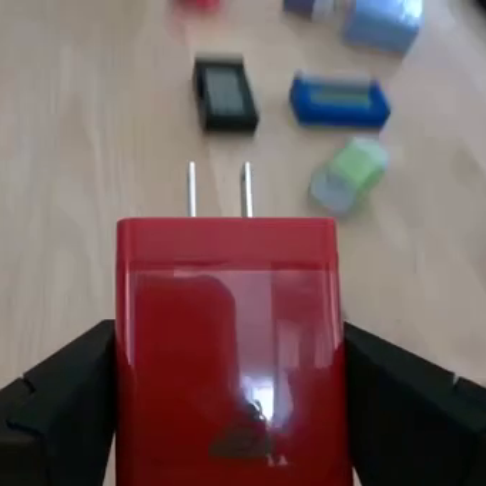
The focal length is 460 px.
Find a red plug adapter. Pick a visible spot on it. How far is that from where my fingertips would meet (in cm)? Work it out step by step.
Where the fingertips would meet: pixel (221, 335), depth: about 10.9 cm
Red plug adapter: pixel (233, 428), depth: about 8.0 cm
Forward = object depth - fingertip depth = 8.0 - 10.9 = -2.9 cm
Right of the fingertips: about -0.1 cm
Down from the fingertips: about 1.1 cm
Total distance = sqrt(forward^2 + right^2 + down^2) = sqrt((-2.9)^2 + (-0.1)^2 + 1.1^2) = 3.1 cm
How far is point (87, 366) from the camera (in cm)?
7.7
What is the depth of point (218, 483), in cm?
7.8
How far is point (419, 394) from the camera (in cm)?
6.7
